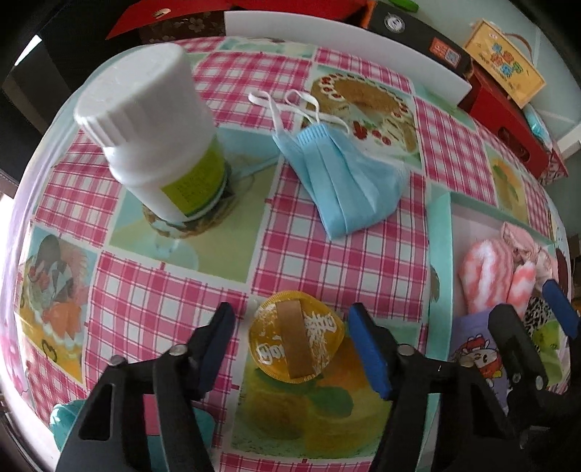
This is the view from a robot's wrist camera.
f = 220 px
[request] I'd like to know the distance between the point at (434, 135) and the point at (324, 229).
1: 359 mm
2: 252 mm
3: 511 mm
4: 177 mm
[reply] 4
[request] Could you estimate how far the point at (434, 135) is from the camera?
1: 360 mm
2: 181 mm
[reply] 2
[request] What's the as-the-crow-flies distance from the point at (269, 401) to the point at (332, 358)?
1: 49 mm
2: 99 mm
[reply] 1
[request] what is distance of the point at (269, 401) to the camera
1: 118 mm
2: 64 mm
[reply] 1
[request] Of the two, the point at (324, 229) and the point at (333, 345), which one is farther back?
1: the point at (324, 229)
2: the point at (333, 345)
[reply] 1
